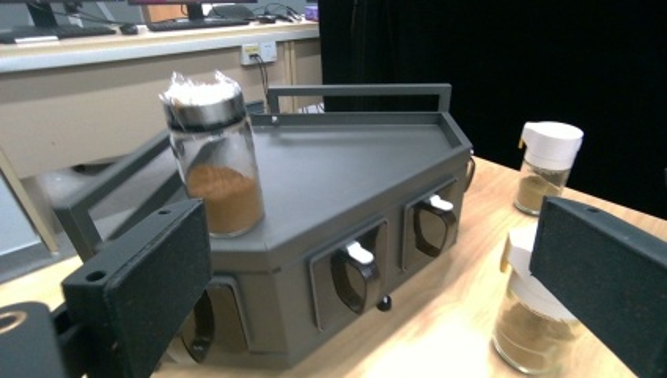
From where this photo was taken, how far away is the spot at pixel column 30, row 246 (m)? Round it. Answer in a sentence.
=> I'd estimate 1.42 m.
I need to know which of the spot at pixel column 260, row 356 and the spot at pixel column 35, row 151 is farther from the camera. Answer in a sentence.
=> That's the spot at pixel column 35, row 151.
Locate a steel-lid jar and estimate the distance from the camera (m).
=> column 213, row 161, 0.23 m
